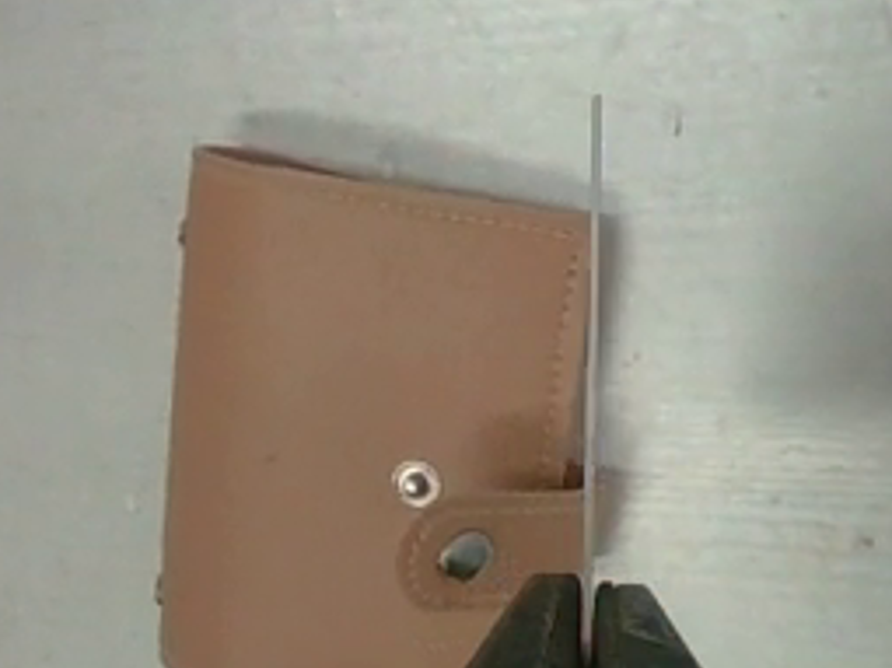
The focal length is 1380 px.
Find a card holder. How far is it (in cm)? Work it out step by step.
Pixel: (383, 340)
Opposite edges: (173, 428), (574, 456)
Apparent span = √((574 - 173)² + (456 - 428)²) = 402 px
True span ≈ 7.7 cm
Depth = focal length · true span / apparent span = 1380 · 7.7 / 402 = 26.4 cm
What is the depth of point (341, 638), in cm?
26.2
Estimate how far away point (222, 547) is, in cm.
26.2
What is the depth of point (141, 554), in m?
0.29
